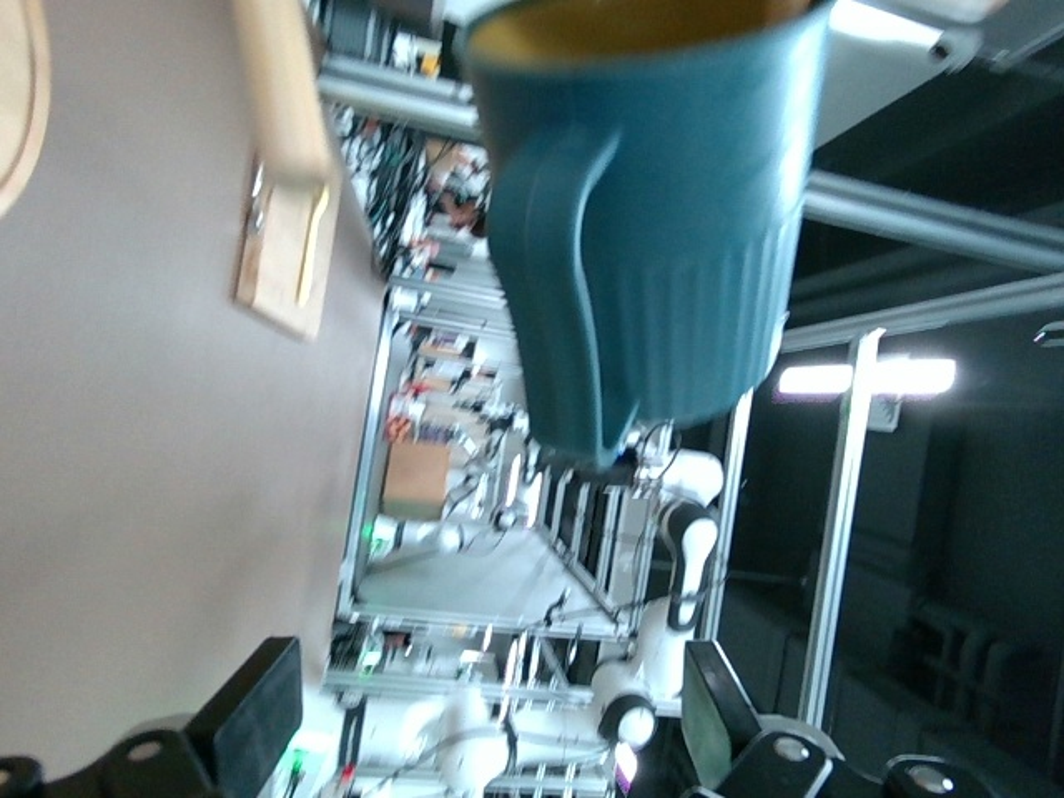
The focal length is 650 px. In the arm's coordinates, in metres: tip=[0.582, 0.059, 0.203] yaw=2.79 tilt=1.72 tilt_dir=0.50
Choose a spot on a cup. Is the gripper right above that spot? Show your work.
Cup: pixel (650, 218)
Where the gripper would land: left of the picture
Gap right in the picture: about 0.082 m
Gap up in the picture: about -0.079 m
Picture right, in the arm's axes = (cos(yaw), sin(yaw)) = (cos(2.79), sin(2.79)) = (-0.939, 0.344)
Picture up, in the arm's axes = (-sin(yaw), cos(yaw)) = (-0.344, -0.939)
Move = gap right * picture right + gap up * picture up = 0.082 * (-0.939, 0.344) + (-0.079) * (-0.344, -0.939) = (-0.050, 0.102) m
Goal = tip + move = (0.582, 0.059) + (-0.050, 0.102) = (0.532, 0.161) m
Distance to move = sqrt((-0.050)^2 + 0.102^2) = 0.114 m
Lined up (within 0.02 m)? 0.114 >= 0.02, so no
